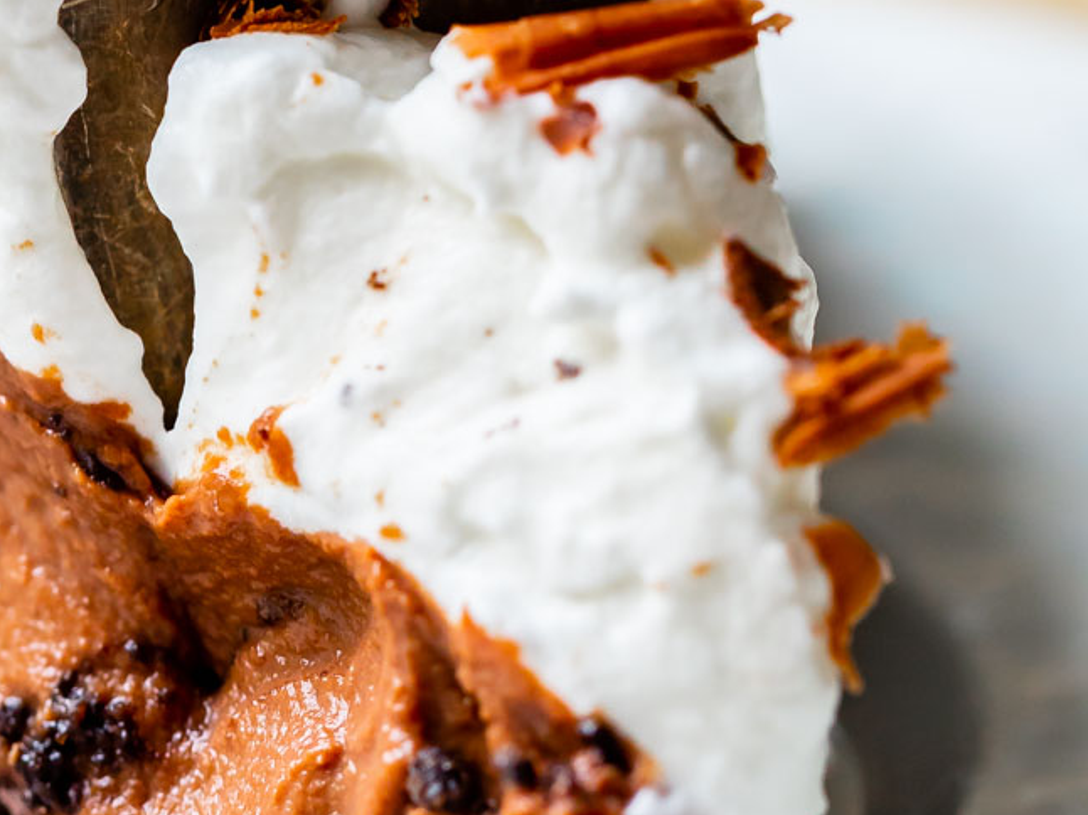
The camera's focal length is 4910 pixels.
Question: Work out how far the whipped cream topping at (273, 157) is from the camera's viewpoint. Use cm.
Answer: Depth: 21.9 centimeters.

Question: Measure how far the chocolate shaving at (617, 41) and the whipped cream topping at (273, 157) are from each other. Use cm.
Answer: Around 1.7 centimeters.

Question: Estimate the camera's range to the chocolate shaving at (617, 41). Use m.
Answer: That's 0.213 meters.

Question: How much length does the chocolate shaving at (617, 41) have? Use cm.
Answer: I'd put the chocolate shaving at (617, 41) at 1.4 centimeters.

